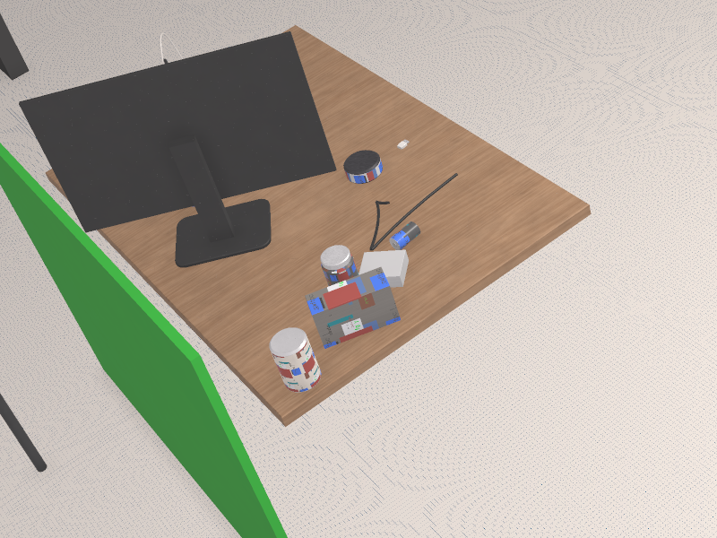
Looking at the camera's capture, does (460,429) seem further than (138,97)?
Yes

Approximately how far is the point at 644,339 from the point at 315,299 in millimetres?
1093

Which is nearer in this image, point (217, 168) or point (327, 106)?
point (217, 168)

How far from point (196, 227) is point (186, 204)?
0.105m

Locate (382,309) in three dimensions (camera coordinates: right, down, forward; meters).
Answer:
(0.046, 0.080, 2.535)

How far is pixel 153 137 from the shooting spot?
2718 millimetres

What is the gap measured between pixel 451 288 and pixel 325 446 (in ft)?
2.705

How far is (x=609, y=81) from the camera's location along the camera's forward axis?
4.077 metres

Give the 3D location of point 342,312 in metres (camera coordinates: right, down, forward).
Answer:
(-0.030, 0.084, 2.513)

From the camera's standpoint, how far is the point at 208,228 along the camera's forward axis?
2.853 metres

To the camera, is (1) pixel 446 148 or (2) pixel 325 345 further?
(1) pixel 446 148

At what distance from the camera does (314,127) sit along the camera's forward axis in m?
2.730

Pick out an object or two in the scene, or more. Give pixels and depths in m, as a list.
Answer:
- can (363, 167): 2.901 m

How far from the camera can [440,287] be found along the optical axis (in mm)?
2606

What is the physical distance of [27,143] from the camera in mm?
4666

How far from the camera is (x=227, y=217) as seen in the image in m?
2.849

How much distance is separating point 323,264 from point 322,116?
696mm

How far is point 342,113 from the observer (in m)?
3.137
